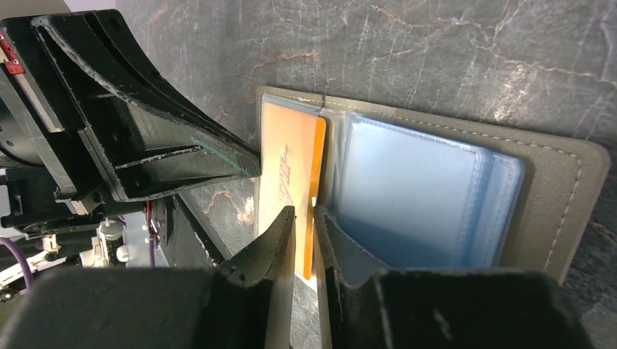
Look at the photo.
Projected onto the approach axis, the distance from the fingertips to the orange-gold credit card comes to 0.039 m.
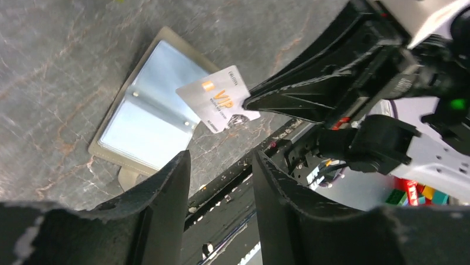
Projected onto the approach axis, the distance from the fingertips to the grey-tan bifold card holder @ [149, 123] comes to 0.105 m.
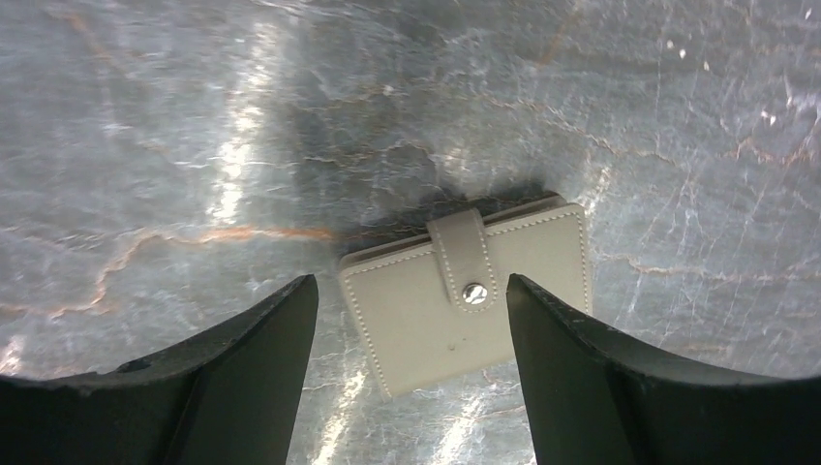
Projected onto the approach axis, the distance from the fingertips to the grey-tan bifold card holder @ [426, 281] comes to 0.015 m.
